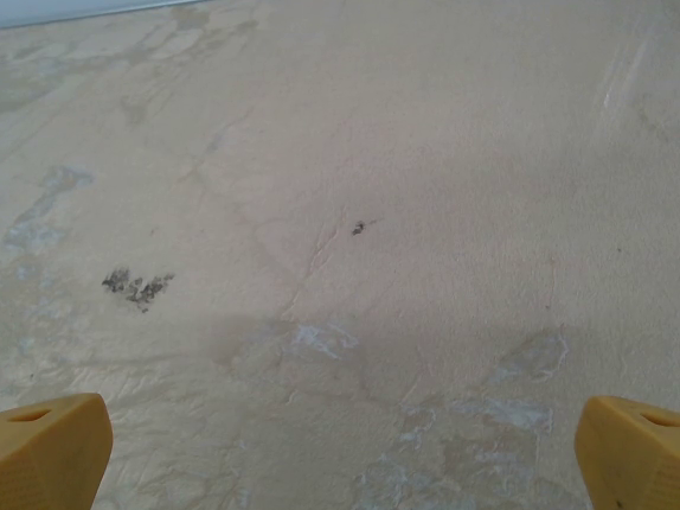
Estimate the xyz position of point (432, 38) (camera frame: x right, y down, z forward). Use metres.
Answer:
(0.059, -0.138, 0.295)

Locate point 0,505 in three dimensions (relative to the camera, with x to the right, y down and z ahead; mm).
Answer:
(-49, 36, 68)

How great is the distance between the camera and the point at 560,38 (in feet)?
0.918

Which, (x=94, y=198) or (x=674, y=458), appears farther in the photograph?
(x=94, y=198)

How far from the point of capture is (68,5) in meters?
0.394

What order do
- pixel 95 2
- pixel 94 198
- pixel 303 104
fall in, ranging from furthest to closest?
pixel 95 2 > pixel 303 104 > pixel 94 198

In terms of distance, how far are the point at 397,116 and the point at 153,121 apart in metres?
0.143

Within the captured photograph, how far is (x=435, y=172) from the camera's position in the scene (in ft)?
0.731

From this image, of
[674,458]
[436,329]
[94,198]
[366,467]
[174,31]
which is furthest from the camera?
[174,31]

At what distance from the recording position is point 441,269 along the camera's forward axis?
0.621ft

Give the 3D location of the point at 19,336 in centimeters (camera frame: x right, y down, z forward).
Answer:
(-13.3, 3.4, 19.1)

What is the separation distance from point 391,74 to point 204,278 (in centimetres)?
16.6

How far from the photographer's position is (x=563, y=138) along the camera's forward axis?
8.97 inches

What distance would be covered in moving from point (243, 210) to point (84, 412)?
0.143 meters

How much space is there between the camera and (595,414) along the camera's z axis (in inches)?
3.49

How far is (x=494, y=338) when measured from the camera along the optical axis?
16.9 cm

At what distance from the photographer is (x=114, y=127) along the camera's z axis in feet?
0.897

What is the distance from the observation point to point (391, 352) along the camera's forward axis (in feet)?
0.558

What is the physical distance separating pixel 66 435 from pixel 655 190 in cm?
23.0

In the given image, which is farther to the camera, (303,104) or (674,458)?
(303,104)

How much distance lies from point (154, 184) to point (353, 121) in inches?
4.33

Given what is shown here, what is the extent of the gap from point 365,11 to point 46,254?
25.6 cm
